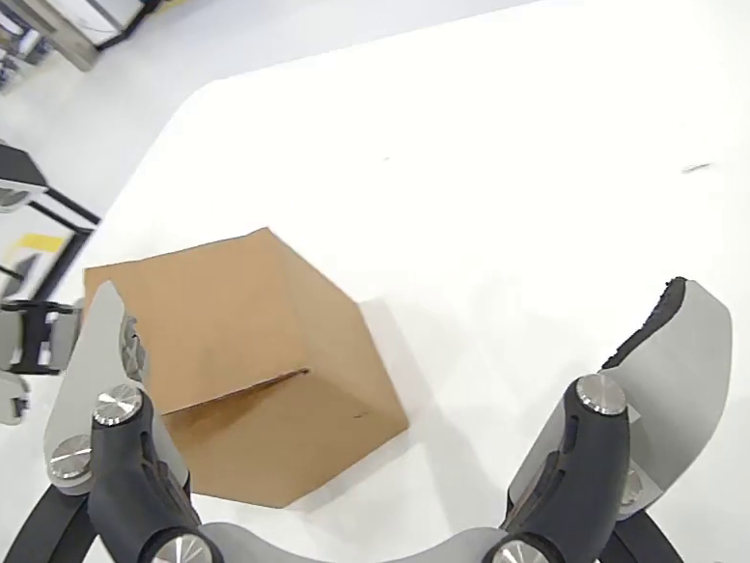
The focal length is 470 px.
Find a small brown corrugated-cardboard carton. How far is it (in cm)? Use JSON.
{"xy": [271, 387], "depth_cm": 16.0}
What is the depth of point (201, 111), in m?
0.548
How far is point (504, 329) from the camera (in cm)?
21.4
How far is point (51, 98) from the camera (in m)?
3.639
